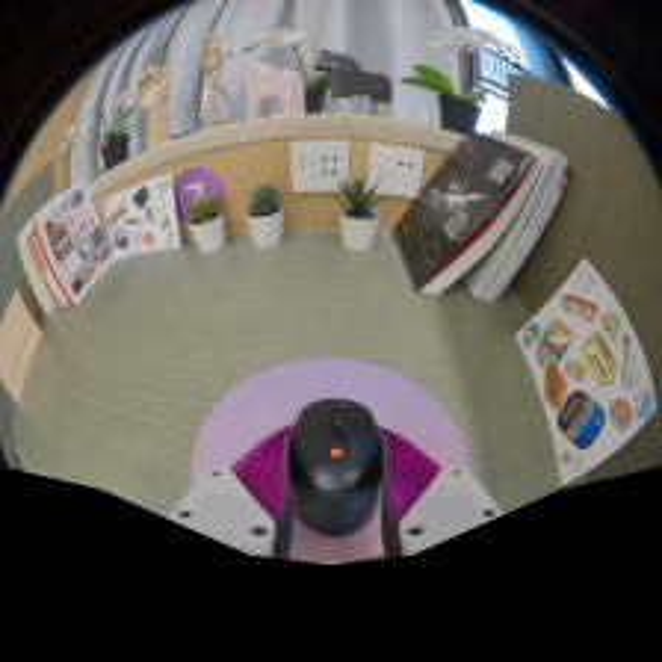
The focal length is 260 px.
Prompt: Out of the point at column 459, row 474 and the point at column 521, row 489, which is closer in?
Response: The closer one is the point at column 459, row 474.

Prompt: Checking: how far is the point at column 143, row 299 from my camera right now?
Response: The point at column 143, row 299 sits about 320 mm away.

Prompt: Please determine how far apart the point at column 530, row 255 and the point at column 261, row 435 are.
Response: Looks like 417 mm.

